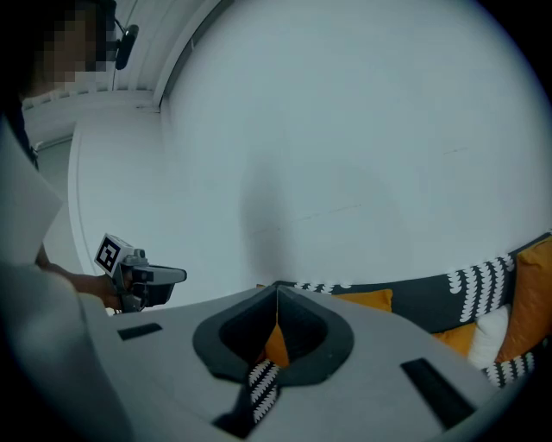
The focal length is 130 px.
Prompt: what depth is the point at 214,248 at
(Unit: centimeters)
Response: 97.7 centimeters

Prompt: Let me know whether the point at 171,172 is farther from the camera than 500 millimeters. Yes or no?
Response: yes

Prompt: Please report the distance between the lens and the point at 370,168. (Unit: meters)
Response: 0.309 meters

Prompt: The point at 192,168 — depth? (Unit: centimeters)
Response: 85.9 centimeters

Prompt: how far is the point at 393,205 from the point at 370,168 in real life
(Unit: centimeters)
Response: 12.4 centimeters

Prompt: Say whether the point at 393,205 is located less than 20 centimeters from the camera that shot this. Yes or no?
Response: no

